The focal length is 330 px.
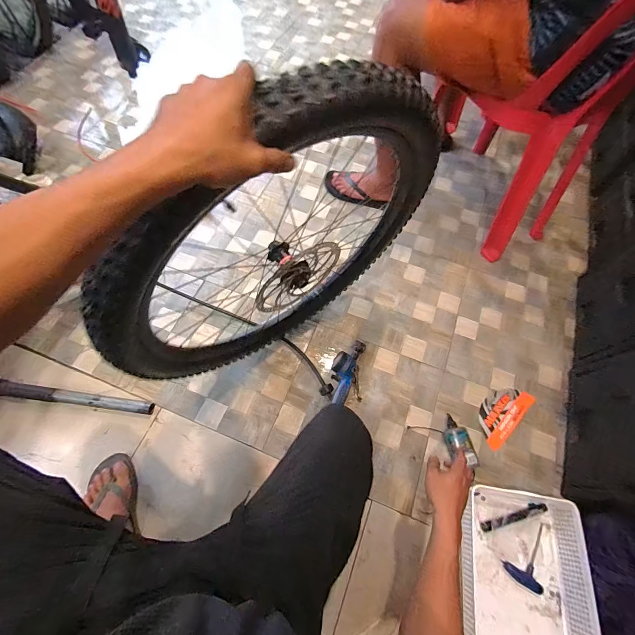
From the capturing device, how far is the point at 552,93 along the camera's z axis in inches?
30.06

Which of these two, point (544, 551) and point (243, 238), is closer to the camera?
point (544, 551)

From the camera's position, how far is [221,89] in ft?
0.924

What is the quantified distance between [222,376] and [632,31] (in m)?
1.175

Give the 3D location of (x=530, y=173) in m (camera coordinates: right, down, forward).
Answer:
(0.610, -0.413, 0.946)

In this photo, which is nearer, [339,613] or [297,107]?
[297,107]

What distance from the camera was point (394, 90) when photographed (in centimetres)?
39.0

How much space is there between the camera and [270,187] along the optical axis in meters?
1.261

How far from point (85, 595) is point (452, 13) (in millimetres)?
1241

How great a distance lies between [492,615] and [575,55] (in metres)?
1.190

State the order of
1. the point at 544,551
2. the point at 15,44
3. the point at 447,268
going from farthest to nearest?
the point at 15,44 > the point at 447,268 > the point at 544,551

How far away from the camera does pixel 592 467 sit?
2.662ft

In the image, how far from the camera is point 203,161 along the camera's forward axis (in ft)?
0.910

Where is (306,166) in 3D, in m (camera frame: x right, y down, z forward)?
(-0.045, -0.594, 1.302)

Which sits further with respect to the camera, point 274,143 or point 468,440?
point 468,440

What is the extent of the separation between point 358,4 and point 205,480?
2.606 m

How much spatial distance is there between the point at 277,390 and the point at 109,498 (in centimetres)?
45.8

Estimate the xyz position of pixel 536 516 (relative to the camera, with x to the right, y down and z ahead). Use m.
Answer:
(0.534, 0.485, 0.787)

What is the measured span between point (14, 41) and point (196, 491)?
7.655 feet

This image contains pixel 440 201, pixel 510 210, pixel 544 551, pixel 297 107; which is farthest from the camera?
pixel 440 201

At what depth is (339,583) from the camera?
73.1 centimetres

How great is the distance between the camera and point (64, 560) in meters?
0.418

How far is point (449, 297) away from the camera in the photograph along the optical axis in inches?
42.69
